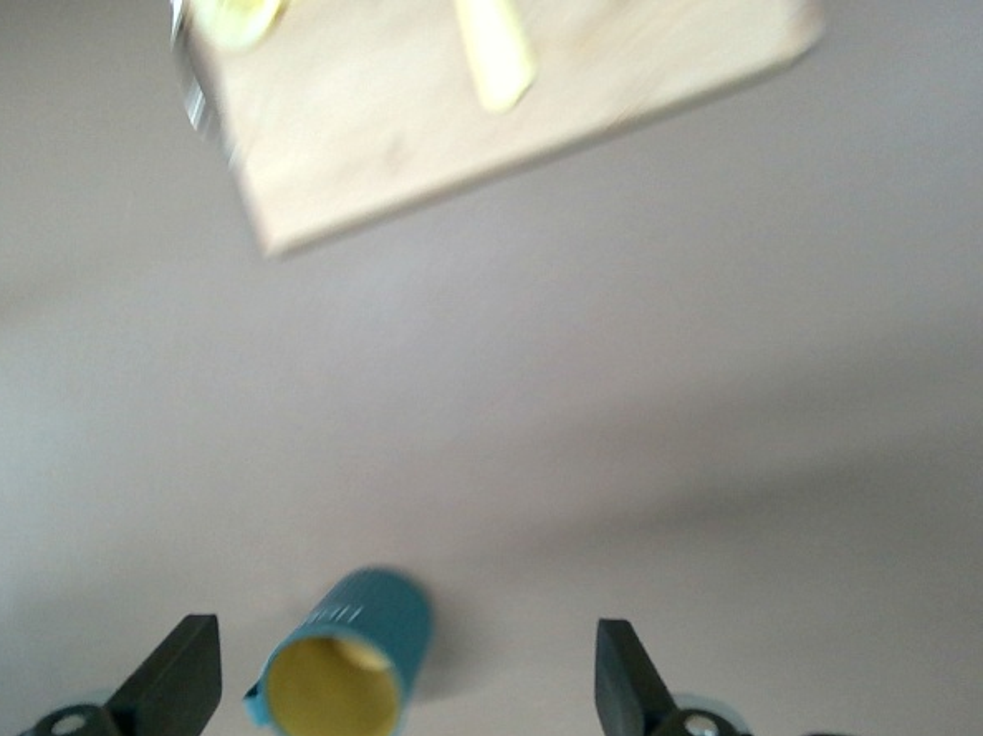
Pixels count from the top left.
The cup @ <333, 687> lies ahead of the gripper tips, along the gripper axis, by 0.217 metres.
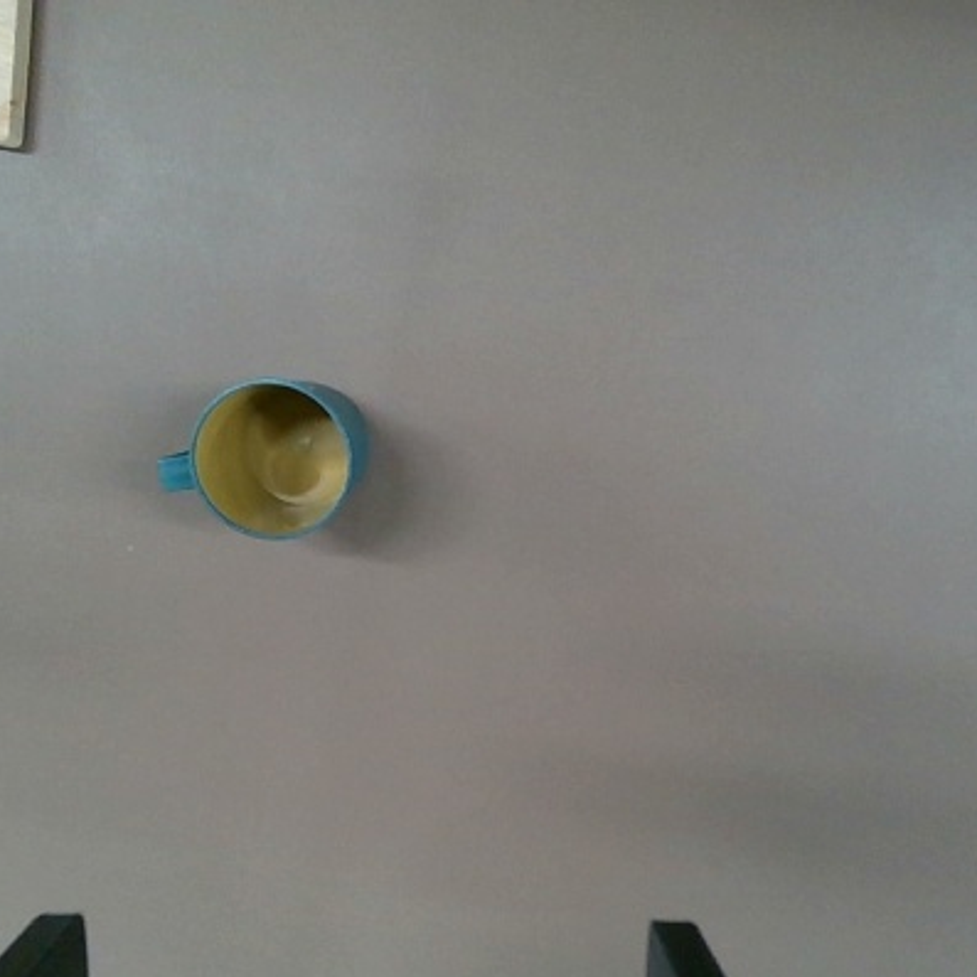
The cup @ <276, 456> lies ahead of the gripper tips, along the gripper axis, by 0.419 metres.
